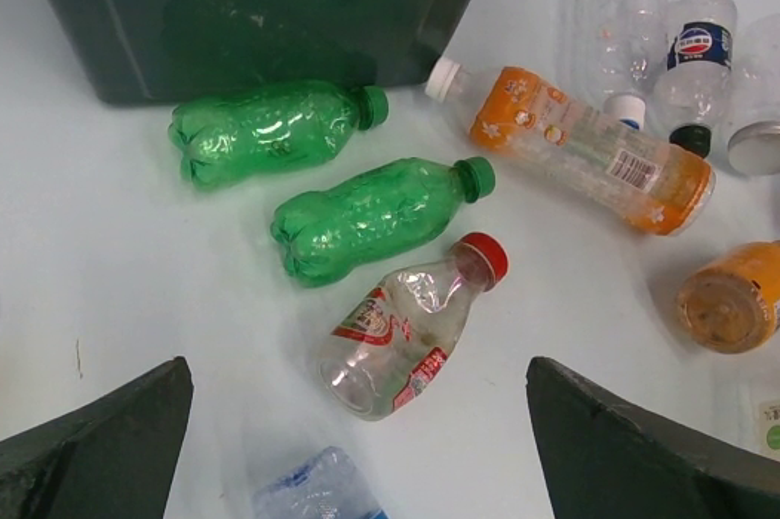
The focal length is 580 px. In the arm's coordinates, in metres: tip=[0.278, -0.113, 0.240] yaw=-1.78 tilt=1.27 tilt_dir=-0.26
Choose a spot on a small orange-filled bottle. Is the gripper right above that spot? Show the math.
Small orange-filled bottle: at (742, 295)
Going straight down, the gripper lands at: (307, 462)
Offset right in the picture ≈ 0.281 m
Offset up in the picture ≈ 0.107 m
Picture right, in the arm's axes = (cos(yaw), sin(yaw)) = (cos(-1.78), sin(-1.78)) = (-0.208, -0.978)
Picture up, in the arm's axes = (-sin(yaw), cos(yaw)) = (0.978, -0.208)
Move = offset right × picture right + offset up × picture up = 0.281 × (-0.208, -0.978) + 0.107 × (0.978, -0.208) = (0.046, -0.297) m
Goal = tip + move = (0.278, -0.113) + (0.046, -0.297) = (0.324, -0.410) m
Length of the move = √(0.046² + (-0.297)²) = 0.301 m
Lined up (within 0.02 m)? 0.301 ≥ 0.02, so no
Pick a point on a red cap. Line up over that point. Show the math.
Red cap: at (488, 248)
Going straight down, the gripper lands at: (307, 462)
Offset right in the picture ≈ 0.118 m
Offset up in the picture ≈ 0.143 m
Picture right, in the arm's axes = (cos(yaw), sin(yaw)) = (cos(-1.78), sin(-1.78)) = (-0.208, -0.978)
Picture up, in the arm's axes = (-sin(yaw), cos(yaw)) = (0.978, -0.208)
Move = offset right × picture right + offset up × picture up = 0.118 × (-0.208, -0.978) + 0.143 × (0.978, -0.208) = (0.115, -0.145) m
Goal = tip + move = (0.278, -0.113) + (0.115, -0.145) = (0.393, -0.258) m
Length of the move = √(0.115² + (-0.145)²) = 0.185 m
Lined up already (within 0.02 m)? 0.185 ≥ 0.02, so no
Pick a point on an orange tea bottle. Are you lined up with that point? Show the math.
Orange tea bottle: at (512, 113)
Going straight down, the gripper lands at: (307, 462)
Offset right in the picture ≈ 0.136 m
Offset up in the picture ≈ 0.241 m
Picture right, in the arm's axes = (cos(yaw), sin(yaw)) = (cos(-1.78), sin(-1.78)) = (-0.208, -0.978)
Picture up, in the arm's axes = (-sin(yaw), cos(yaw)) = (0.978, -0.208)
Move = offset right × picture right + offset up × picture up = 0.136 × (-0.208, -0.978) + 0.241 × (0.978, -0.208) = (0.207, -0.183) m
Goal = tip + move = (0.278, -0.113) + (0.207, -0.183) = (0.485, -0.296) m
Length of the move = √(0.207² + (-0.183)²) = 0.276 m
Lined up (within 0.02 m)? 0.276 ≥ 0.02, so no
